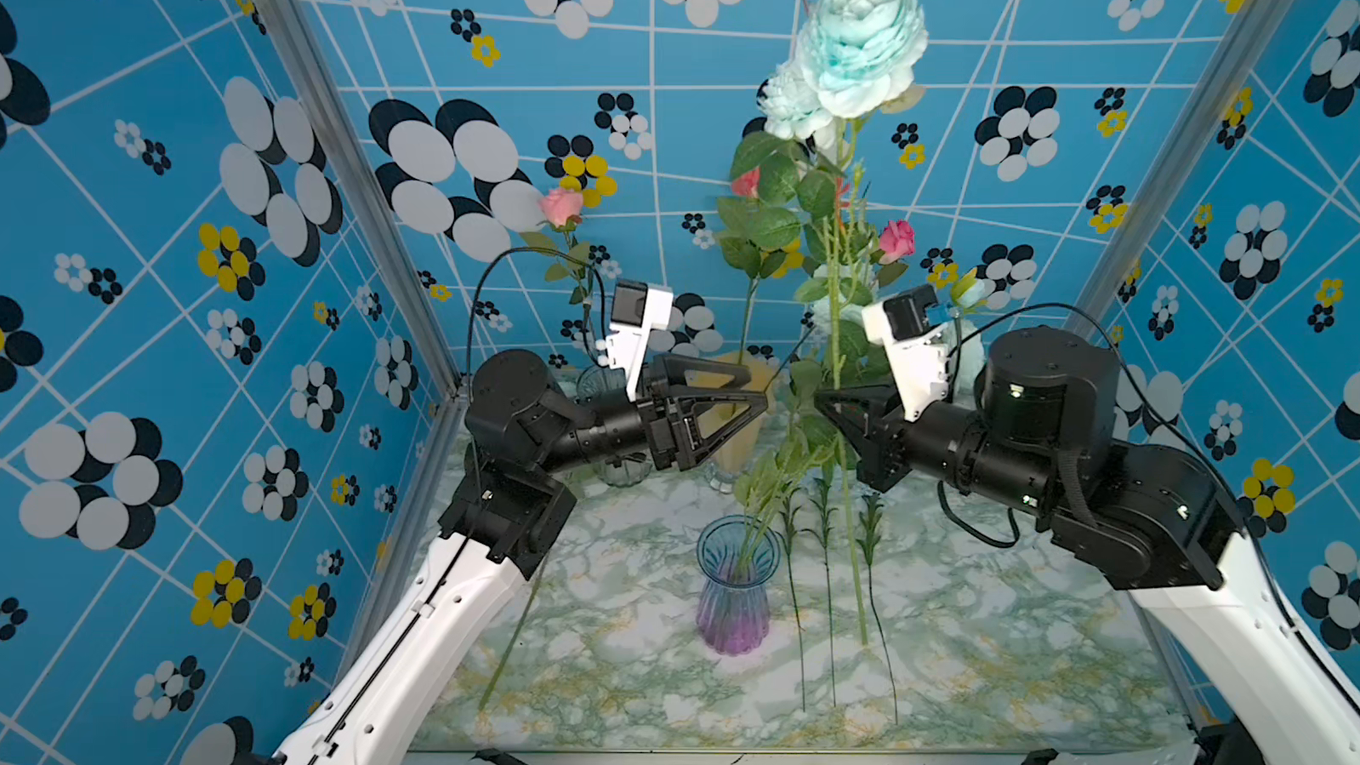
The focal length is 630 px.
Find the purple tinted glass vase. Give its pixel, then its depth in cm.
(740, 555), 78.0 cm
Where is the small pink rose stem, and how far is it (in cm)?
(897, 239), 78.8 cm
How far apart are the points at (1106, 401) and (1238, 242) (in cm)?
67.6
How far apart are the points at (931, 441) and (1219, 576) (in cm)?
18.1
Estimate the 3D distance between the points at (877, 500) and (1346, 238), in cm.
63.1
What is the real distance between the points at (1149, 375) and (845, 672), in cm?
67.4
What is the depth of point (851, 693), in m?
0.85
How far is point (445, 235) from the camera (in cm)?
102.9
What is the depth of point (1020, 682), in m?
0.86
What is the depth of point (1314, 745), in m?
0.37
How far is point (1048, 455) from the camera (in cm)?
39.8
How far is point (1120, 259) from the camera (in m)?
1.02
